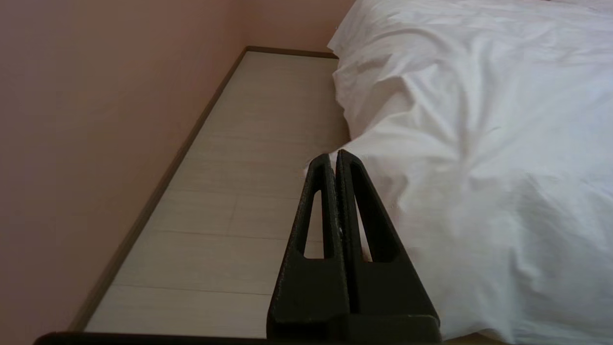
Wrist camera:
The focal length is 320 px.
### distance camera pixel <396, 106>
54.3 cm

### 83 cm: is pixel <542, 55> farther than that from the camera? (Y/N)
N

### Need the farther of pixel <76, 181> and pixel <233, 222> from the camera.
Pixel <233, 222>

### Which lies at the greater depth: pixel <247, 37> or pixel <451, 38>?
Pixel <247, 37>

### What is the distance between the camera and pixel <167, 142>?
115.9 cm

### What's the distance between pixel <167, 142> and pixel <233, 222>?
39.9 cm

